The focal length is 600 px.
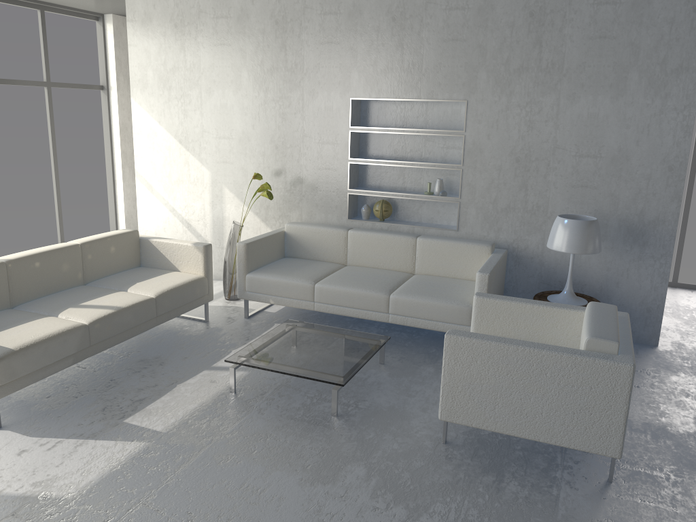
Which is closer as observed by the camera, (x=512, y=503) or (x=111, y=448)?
(x=512, y=503)

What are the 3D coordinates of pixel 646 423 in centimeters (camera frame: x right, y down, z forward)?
(159, 87, 321)

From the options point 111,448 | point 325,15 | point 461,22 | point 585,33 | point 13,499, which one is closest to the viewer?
point 13,499

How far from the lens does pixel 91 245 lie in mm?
4150

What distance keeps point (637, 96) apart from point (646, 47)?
12.2 inches

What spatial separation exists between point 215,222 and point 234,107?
105 cm

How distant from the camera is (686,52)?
152 inches

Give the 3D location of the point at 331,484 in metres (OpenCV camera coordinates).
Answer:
(-0.07, 0.97, 2.60)

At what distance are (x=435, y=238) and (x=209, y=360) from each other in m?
1.88

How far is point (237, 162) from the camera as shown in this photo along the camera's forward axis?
532 cm

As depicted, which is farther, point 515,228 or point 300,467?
point 515,228

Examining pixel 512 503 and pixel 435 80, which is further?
pixel 435 80

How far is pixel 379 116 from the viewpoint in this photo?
4.96m

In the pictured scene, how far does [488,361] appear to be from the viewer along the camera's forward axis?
8.87ft

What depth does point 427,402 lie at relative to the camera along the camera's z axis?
11.1ft

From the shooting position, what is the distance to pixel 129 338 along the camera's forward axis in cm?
375

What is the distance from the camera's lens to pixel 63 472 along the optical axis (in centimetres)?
264

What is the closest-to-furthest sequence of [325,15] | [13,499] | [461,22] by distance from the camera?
[13,499], [461,22], [325,15]

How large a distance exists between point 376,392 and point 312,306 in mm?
1080

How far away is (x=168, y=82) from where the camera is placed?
17.8ft

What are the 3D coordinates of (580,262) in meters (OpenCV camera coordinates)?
(1.70, 0.01, 4.39)

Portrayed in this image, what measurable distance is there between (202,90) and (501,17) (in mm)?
2593

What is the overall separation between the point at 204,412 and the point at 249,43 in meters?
3.20
